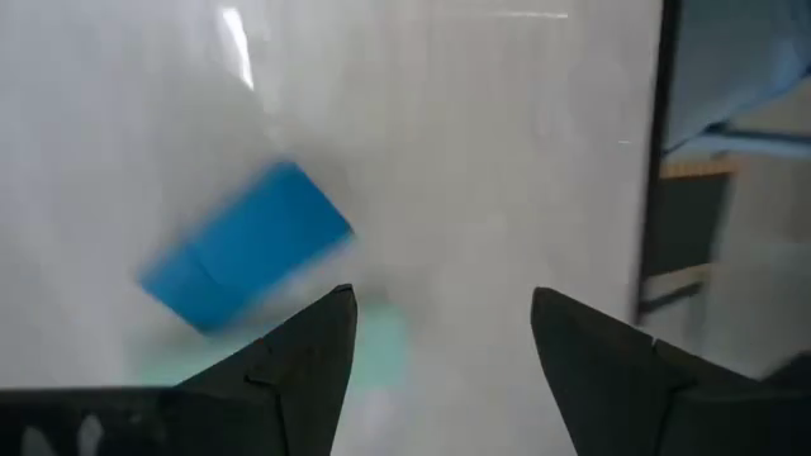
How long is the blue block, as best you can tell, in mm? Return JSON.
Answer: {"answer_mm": 62}
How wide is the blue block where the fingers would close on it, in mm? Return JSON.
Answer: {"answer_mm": 30}
